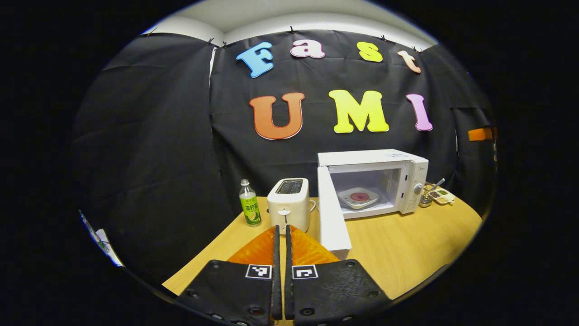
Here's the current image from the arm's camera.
Does the camera see the spot at pixel [313, 256] from a shorter distance than the pale plate located at [346, 201]? (Y/N)

Y.

closest to cam between the spot at pixel [244, 74] and the spot at pixel [187, 223]?

The spot at pixel [187, 223].

What's the z-distance of the spot at pixel [328, 100] from the camera?

71.1 centimeters.

